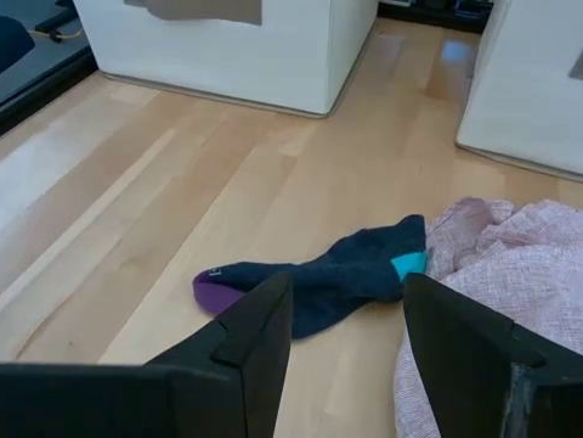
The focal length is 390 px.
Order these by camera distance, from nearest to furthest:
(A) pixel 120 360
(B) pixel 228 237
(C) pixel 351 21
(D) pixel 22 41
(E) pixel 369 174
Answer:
(A) pixel 120 360, (B) pixel 228 237, (E) pixel 369 174, (C) pixel 351 21, (D) pixel 22 41

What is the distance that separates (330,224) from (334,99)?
0.571ft

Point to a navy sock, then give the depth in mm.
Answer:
[322,282], 266 mm

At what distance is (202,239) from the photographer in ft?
1.030

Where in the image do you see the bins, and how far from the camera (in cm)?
(237,59), 39.8 cm

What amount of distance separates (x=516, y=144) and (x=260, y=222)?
0.245 m

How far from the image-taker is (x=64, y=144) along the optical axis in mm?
394

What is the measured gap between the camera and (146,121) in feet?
1.377

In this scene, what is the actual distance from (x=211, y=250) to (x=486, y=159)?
27.4cm

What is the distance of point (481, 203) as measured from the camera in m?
0.312

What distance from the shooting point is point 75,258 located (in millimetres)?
301

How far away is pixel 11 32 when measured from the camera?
4.160 feet

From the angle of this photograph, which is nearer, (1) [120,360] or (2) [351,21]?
(1) [120,360]

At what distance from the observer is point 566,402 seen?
0.045m

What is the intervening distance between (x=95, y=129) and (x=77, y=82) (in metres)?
0.104

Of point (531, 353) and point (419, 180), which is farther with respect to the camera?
point (419, 180)

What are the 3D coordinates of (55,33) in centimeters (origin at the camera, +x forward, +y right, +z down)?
(261.0, -155.3, -121.9)

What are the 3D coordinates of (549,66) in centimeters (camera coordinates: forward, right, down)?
(30.2, 20.3, -12.0)

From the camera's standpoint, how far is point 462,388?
0.071 m
